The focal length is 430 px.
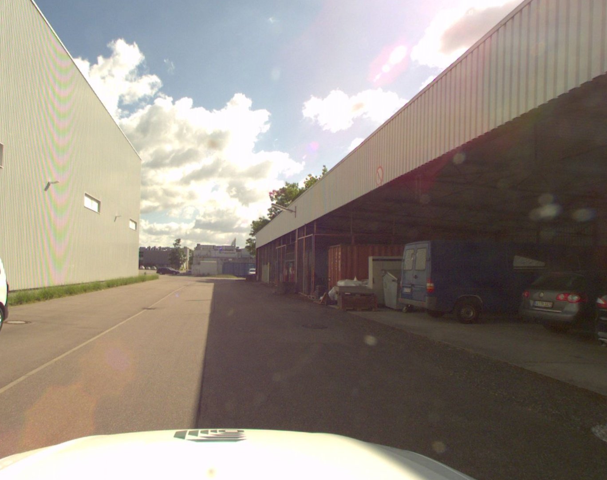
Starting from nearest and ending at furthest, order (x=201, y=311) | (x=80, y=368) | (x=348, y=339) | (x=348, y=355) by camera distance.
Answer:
(x=80, y=368) < (x=348, y=355) < (x=348, y=339) < (x=201, y=311)

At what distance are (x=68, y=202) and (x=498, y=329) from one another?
23.8m

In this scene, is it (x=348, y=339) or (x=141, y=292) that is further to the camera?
(x=141, y=292)

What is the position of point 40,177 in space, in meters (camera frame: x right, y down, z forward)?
(-13.95, -3.35, 20.55)

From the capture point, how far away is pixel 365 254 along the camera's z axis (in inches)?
802

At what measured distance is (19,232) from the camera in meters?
18.1

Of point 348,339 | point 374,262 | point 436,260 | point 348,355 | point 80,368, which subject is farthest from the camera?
point 374,262

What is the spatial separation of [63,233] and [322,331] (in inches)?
803

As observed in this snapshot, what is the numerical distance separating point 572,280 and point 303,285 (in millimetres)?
16294

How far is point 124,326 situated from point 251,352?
5061 millimetres

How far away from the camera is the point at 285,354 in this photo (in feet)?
24.7

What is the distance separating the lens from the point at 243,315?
13632 mm

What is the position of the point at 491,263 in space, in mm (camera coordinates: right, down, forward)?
(4886, 675, 13239)

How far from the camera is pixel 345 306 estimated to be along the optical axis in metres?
15.9

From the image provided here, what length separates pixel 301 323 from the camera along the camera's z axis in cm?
1186

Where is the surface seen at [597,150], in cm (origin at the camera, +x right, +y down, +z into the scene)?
(825, -252, 1520)

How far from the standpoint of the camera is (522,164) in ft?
54.0

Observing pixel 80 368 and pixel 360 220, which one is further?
pixel 360 220

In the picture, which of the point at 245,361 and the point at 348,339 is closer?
the point at 245,361

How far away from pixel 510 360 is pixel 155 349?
5911mm

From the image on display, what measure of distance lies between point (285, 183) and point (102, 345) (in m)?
56.6

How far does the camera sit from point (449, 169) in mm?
18186

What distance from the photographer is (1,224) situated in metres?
16.5
